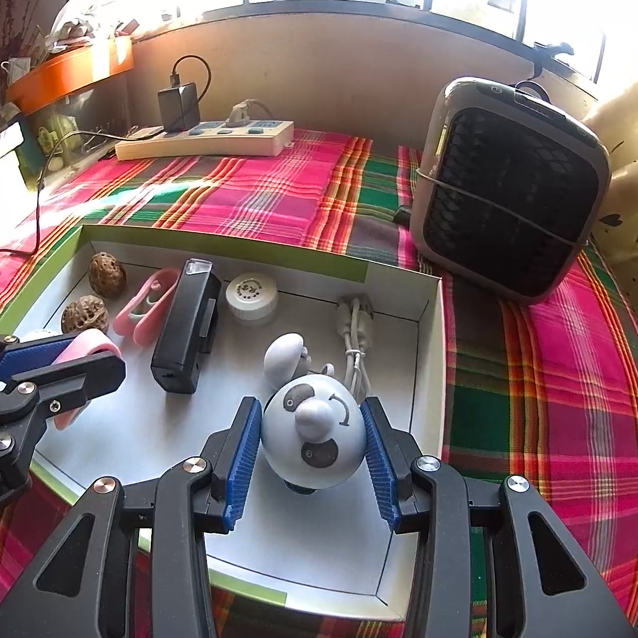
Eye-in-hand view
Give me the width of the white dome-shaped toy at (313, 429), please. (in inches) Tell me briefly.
The breadth of the white dome-shaped toy at (313, 429) is about 1.5 inches.
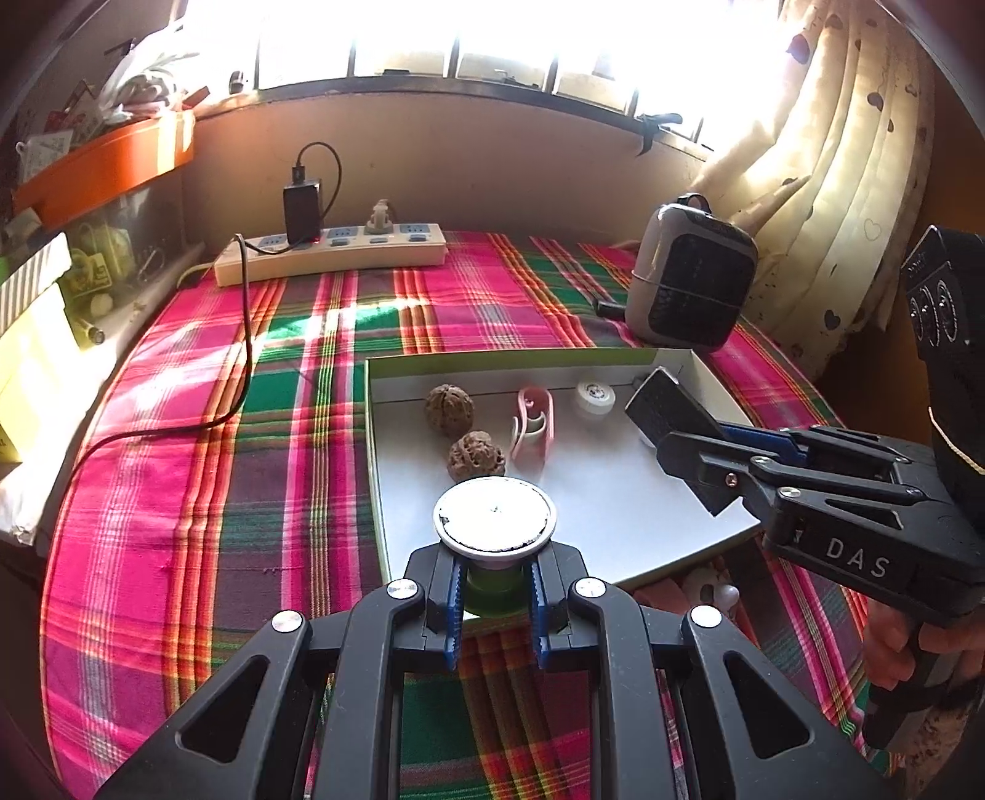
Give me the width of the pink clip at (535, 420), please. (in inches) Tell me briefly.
The breadth of the pink clip at (535, 420) is about 0.9 inches.
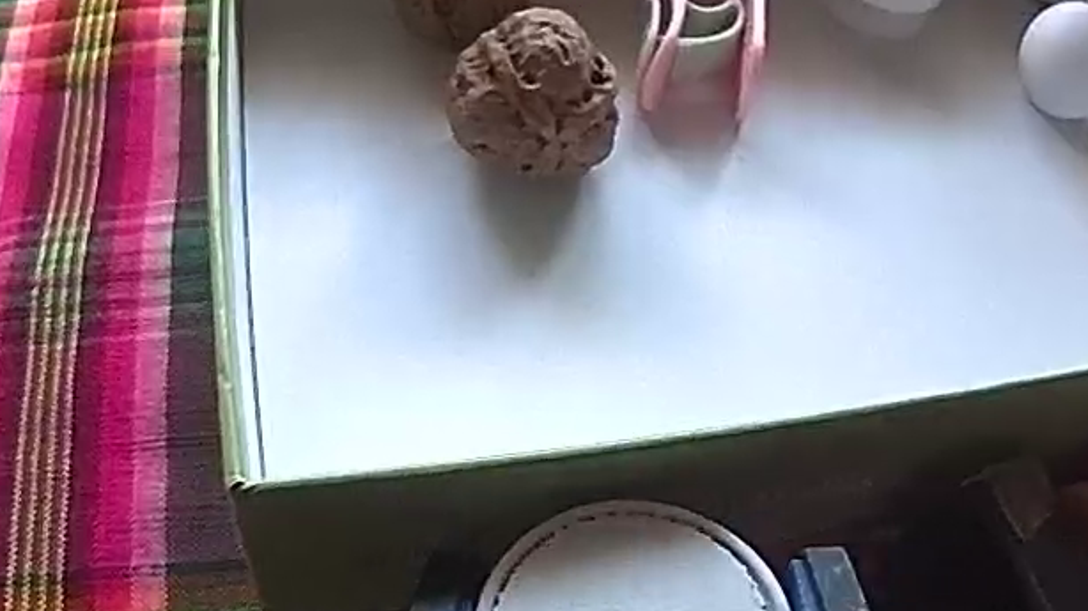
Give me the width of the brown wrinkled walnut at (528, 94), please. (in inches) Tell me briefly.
The breadth of the brown wrinkled walnut at (528, 94) is about 1.1 inches.
